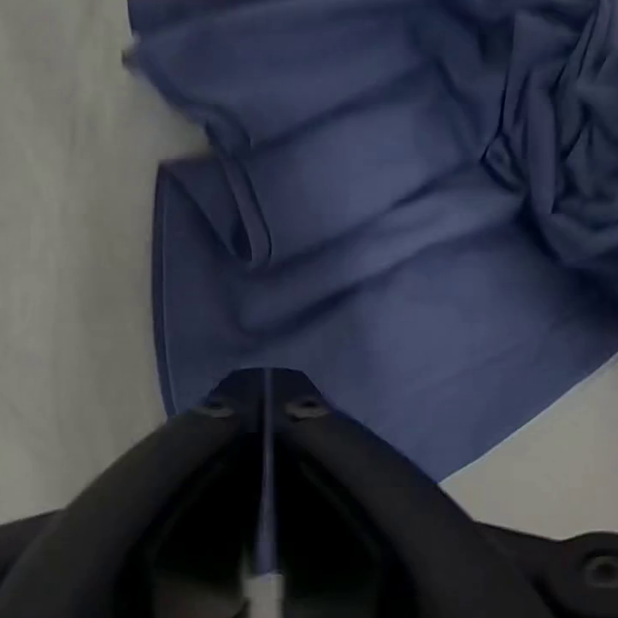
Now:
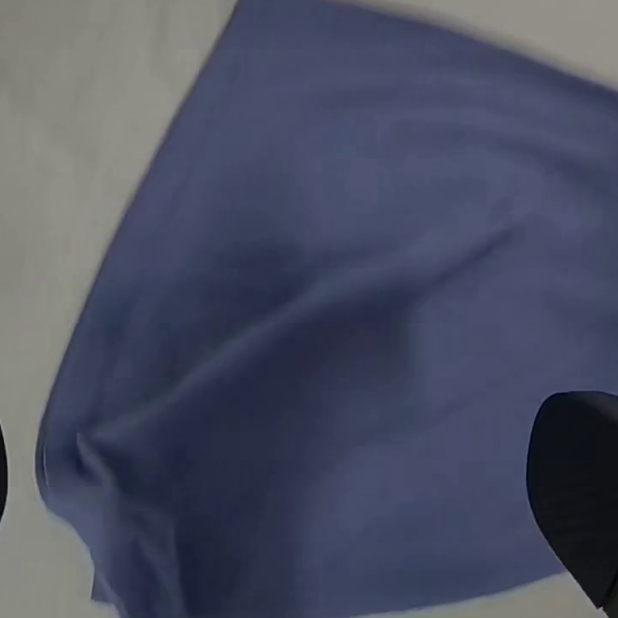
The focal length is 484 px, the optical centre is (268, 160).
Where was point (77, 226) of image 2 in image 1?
out of view
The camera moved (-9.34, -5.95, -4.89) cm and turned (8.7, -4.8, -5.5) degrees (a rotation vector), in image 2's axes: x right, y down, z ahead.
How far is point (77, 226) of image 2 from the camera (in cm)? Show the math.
Match in image 1: out of view, so can't triangulate
Depth ≈ 26.0 cm
